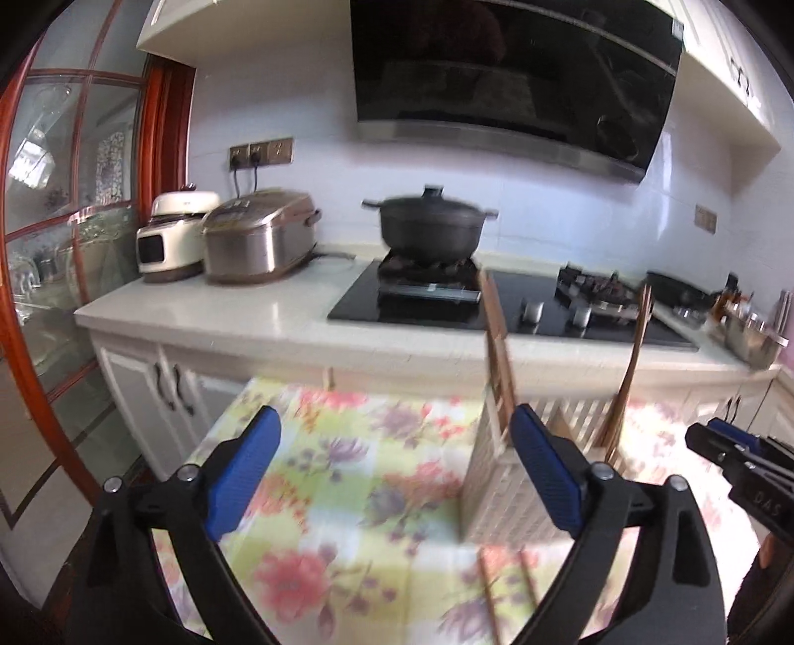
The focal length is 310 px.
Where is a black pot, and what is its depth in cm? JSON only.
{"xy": [428, 229], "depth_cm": 55.5}
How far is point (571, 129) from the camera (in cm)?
60.5
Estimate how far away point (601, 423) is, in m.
0.243
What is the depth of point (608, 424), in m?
0.225
